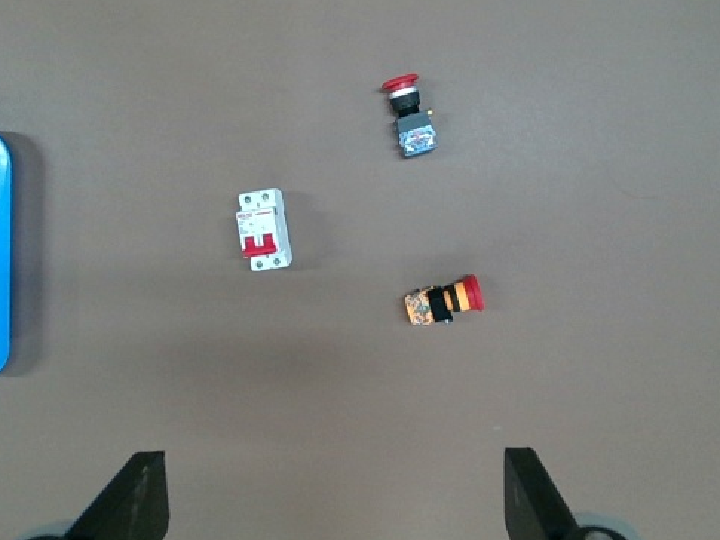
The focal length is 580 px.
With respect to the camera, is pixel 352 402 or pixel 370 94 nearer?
pixel 370 94

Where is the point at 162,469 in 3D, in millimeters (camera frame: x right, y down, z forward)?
(-52, 53, 154)

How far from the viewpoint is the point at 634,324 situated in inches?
23.86

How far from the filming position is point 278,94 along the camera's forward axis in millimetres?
587

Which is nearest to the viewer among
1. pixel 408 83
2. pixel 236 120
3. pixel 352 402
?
pixel 408 83

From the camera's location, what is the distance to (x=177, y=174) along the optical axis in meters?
0.603

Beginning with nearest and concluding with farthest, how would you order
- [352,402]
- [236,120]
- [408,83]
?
[408,83], [236,120], [352,402]

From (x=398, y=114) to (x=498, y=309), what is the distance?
0.751 ft

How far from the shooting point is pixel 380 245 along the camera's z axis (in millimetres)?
605

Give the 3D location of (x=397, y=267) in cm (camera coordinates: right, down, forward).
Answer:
(3.9, -0.3, 60.8)

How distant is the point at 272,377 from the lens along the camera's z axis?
0.631m

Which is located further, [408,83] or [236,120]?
[236,120]

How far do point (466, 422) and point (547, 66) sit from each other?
0.385 meters

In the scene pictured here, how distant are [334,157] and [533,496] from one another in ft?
1.648

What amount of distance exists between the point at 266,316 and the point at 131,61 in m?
0.300

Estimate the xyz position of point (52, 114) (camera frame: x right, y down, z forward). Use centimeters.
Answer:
(-32.2, -16.3, 60.0)

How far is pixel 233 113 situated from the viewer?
0.592 metres

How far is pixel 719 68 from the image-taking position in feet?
1.853

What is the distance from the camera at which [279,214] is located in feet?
1.862

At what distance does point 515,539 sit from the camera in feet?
0.457

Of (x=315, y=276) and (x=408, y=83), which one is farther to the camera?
(x=315, y=276)

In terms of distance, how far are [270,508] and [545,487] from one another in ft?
1.924

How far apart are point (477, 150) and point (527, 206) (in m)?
0.079
